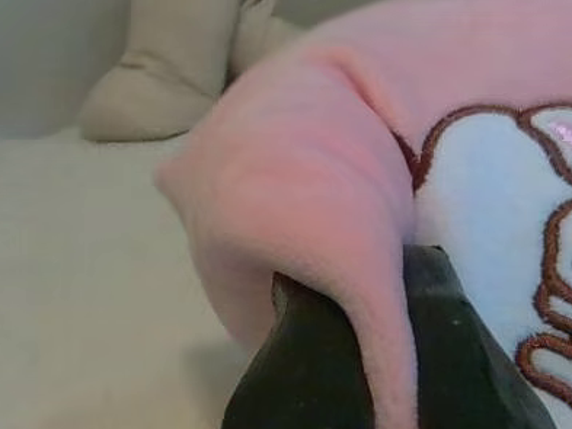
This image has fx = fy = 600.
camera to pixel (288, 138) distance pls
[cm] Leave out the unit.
9.9
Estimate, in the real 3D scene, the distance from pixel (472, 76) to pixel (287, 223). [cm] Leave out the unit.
7.1
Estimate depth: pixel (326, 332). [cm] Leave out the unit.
6.7
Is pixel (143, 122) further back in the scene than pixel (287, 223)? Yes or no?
Yes.
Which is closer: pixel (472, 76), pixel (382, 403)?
pixel (382, 403)
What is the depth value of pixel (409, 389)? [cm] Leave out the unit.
6.0
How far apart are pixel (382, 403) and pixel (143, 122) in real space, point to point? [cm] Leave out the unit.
91.6
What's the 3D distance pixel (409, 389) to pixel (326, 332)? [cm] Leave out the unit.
1.1
